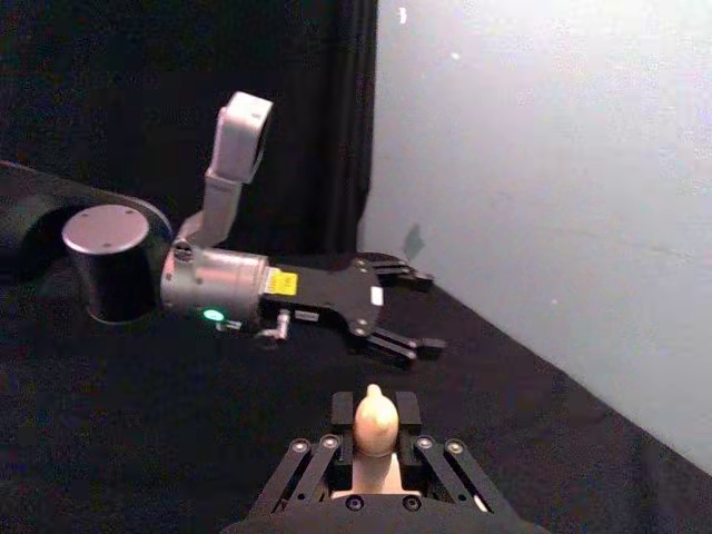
Give me the range from the camera to the surface at (x=343, y=414).
Approximately 14.6 centimetres.
Find the depth of the surface at (x=641, y=361).
Approximately 44.9 centimetres.
Is the surface at (x=102, y=394) nearer to the point the photo was taken from than the surface at (x=68, y=235)? (Y/N)
N.
Does the surface at (x=162, y=477) fall at a range of less than 55 centimetres from the camera? (Y/N)
Y.
What distance separates the surface at (x=238, y=283) from the camera?
Approximately 34.0 centimetres.
The surface at (x=128, y=505) — depth?
Approximately 30.7 centimetres.
Length of the straight line joining the surface at (x=68, y=235) and the surface at (x=102, y=394)?
Approximately 17.7 centimetres.
